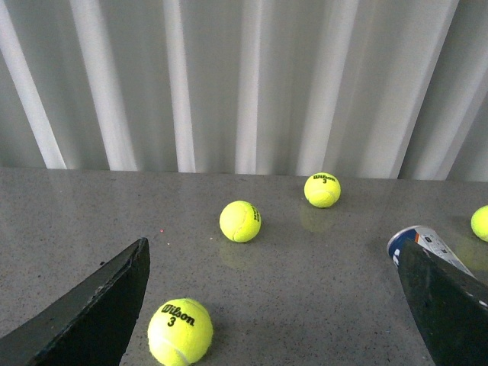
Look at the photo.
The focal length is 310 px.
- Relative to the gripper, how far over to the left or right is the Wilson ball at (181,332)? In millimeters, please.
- 72 millimeters left.
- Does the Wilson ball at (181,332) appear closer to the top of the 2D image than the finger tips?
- No.
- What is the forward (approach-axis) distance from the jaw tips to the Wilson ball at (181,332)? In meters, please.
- Roughly 0.114 meters.
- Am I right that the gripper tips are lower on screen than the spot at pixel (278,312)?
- No.
